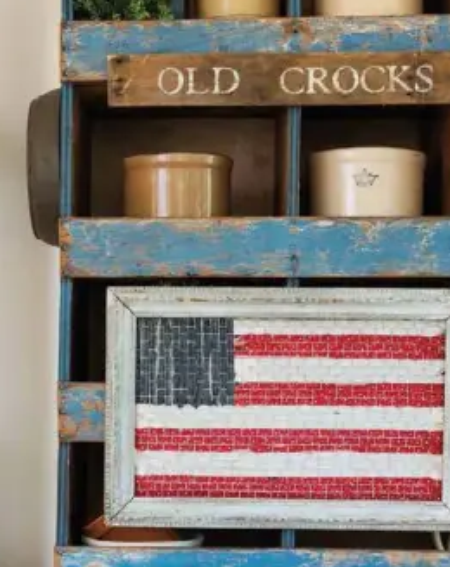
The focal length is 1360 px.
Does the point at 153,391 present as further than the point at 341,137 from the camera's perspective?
No

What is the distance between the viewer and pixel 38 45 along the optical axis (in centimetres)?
260

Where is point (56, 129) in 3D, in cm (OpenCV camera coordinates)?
(-28, -26, 231)

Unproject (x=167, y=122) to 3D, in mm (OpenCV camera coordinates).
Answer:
(-107, -292, 2526)

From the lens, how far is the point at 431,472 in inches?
84.3

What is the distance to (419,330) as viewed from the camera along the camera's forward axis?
7.07 ft

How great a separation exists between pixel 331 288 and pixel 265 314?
0.36 ft

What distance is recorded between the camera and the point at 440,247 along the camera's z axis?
7.01 ft

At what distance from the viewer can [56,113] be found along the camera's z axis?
231cm

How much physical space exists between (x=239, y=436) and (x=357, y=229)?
0.37 m

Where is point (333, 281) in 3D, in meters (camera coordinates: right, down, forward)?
(0.18, 0.00, 2.30)

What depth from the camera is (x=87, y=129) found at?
2.47m

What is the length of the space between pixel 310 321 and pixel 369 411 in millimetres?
170

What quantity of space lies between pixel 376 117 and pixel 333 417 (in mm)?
617

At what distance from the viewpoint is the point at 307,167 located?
240 cm

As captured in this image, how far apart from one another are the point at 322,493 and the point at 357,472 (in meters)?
0.06

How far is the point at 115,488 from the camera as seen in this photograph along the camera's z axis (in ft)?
6.93

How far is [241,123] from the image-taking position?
8.30 ft

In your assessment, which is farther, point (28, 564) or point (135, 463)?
point (28, 564)

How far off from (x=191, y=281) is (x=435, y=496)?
1.75ft
